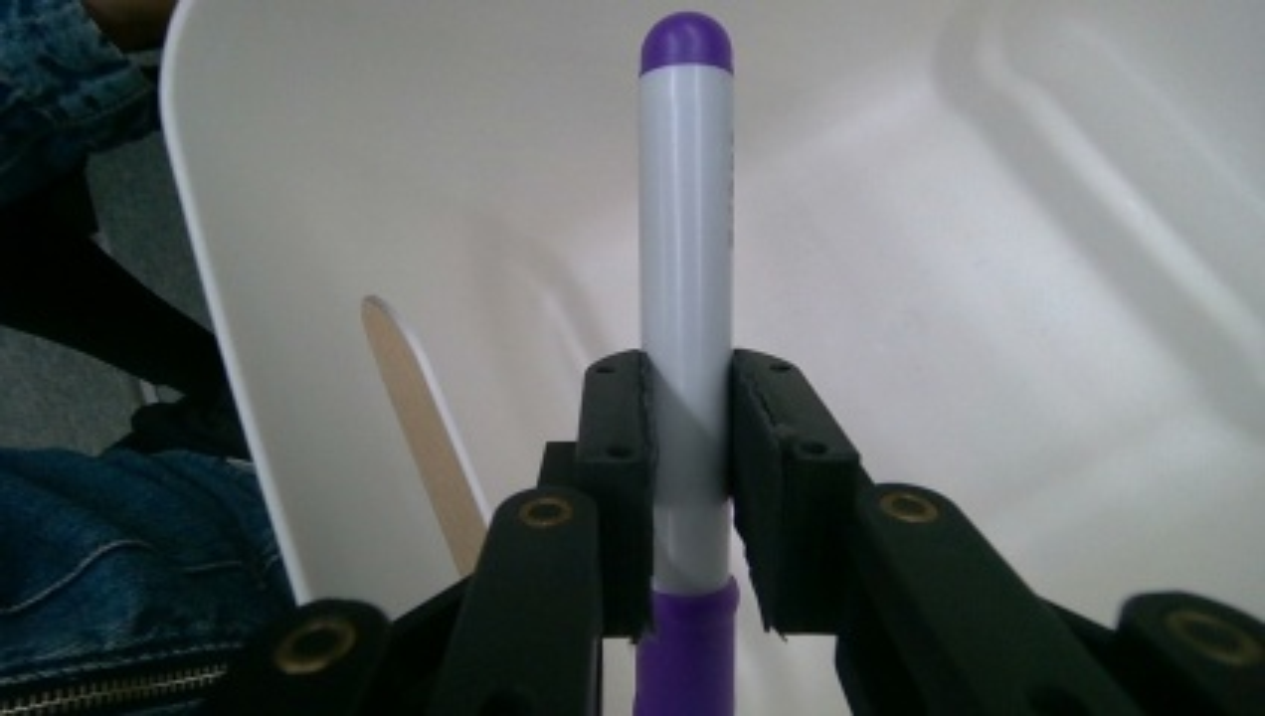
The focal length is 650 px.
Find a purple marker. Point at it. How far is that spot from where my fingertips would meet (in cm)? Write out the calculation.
Where the fingertips would meet: pixel (682, 395), depth: about 11.2 cm
Purple marker: pixel (687, 58), depth: about 9.1 cm
Forward = object depth - fingertip depth = 9.1 - 11.2 = -2.1 cm
Right of the fingertips: about -0.1 cm
Down from the fingertips: about -4.9 cm
Distance = sqrt(forward^2 + right^2 + down^2) = sqrt((-2.1)^2 + (-0.1)^2 + (-4.9)^2) = 5.3 cm
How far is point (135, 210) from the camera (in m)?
1.028
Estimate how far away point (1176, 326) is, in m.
0.199
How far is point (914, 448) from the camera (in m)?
0.203
